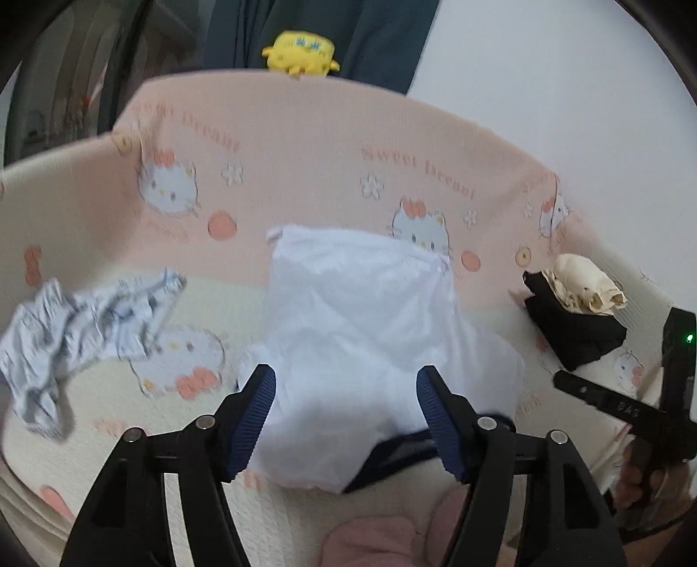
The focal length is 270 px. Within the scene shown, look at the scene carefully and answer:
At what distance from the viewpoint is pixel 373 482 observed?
19.2 centimetres

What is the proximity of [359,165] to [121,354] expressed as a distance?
1.830 feet

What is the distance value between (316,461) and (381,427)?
0.071 meters

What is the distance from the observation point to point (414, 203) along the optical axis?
1.941 feet

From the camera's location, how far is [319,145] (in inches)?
20.67

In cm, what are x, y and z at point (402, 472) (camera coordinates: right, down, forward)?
(5.3, 16.0, 20.7)

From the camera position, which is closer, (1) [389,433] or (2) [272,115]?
(1) [389,433]

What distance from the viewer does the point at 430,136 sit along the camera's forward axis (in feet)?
1.881

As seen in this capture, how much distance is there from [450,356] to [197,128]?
0.683 meters

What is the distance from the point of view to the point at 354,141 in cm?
53.5

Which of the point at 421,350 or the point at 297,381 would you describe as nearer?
the point at 297,381

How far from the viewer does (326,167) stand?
536 millimetres

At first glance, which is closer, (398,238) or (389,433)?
(389,433)

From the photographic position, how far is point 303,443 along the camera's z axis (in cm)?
19.1

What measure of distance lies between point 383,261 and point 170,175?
51.3 cm

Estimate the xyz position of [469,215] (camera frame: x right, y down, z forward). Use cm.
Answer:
(33.9, -22.6, 65.5)

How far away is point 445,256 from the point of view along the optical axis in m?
0.602
